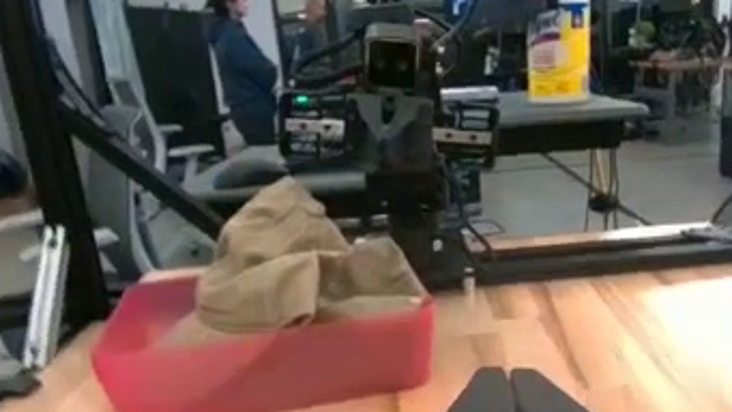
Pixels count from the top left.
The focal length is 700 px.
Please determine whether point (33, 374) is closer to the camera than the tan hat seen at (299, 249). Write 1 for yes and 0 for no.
0

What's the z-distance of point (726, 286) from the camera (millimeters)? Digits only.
679

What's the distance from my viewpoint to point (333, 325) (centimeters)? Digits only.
51.8

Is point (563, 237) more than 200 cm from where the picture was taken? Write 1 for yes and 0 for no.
0

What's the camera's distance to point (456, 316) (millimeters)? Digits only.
685

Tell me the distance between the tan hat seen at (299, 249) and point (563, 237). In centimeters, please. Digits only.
45.0

